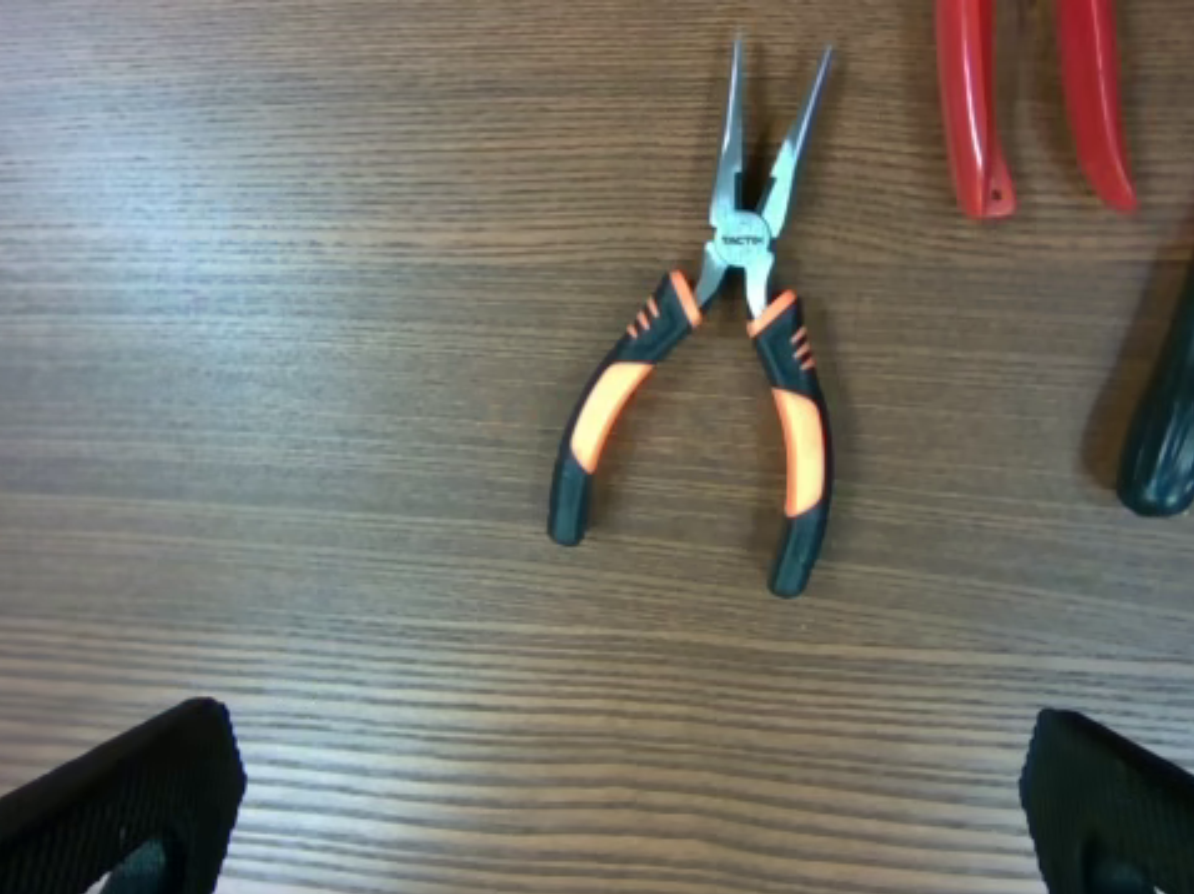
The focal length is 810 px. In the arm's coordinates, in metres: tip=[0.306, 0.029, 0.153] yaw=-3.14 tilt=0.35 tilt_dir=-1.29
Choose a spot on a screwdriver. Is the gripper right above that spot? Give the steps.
Screwdriver: pixel (1172, 438)
Where the gripper would land: (683, 506)
Offset right in the picture ≈ 0.134 m
Offset up in the picture ≈ 0.026 m
Picture right, in the arm's axes = (cos(yaw), sin(yaw)) = (cos(-3.14), sin(-3.14)) = (-1.000, -0.002)
Picture up, in the arm's axes = (-sin(yaw), cos(yaw)) = (0.002, -1.000)
Move = offset right · picture right + offset up · picture up = 0.134 · (-1.000, -0.002) + 0.026 · (0.002, -1.000) = (-0.134, -0.026) m
New position = tip + move = (0.306, 0.029) + (-0.134, -0.026) = (0.172, 0.003) m
Distance to move = √((-0.134)² + (-0.026)²) = 0.136 m
Lined up (within 0.02 m)? 0.136 ≥ 0.02, so no
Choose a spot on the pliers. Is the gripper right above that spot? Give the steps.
Pliers: pixel (740, 248)
Where the gripper would land: (683, 506)
Offset right in the picture ≈ 0.017 m
Offset up in the picture ≈ 0.079 m
Picture right, in the arm's axes = (cos(yaw), sin(yaw)) = (cos(-3.14), sin(-3.14)) = (-1.000, -0.002)
Picture up, in the arm's axes = (-sin(yaw), cos(yaw)) = (0.002, -1.000)
Move = offset right · picture right + offset up · picture up = 0.017 · (-1.000, -0.002) + 0.079 · (0.002, -1.000) = (-0.017, -0.079) m
New position = tip + move = (0.306, 0.029) + (-0.017, -0.079) = (0.289, -0.050) m
Distance to move = √((-0.017)² + (-0.079)²) = 0.081 m
Lined up (within 0.02 m)? 0.081 ≥ 0.02, so no
